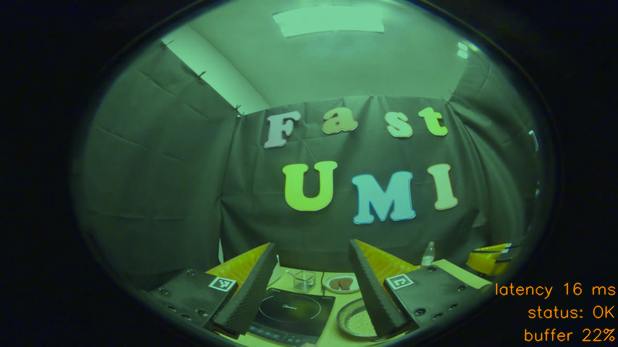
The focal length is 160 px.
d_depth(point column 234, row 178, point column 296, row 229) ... 20.8 cm.
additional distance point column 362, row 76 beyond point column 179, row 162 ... 129.9 cm.
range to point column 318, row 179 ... 95.8 cm.
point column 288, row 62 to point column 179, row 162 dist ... 246.2 cm.
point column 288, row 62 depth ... 193.6 cm.
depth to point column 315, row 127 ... 110.4 cm.
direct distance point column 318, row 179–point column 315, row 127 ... 45.7 cm.
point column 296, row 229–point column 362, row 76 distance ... 278.0 cm.
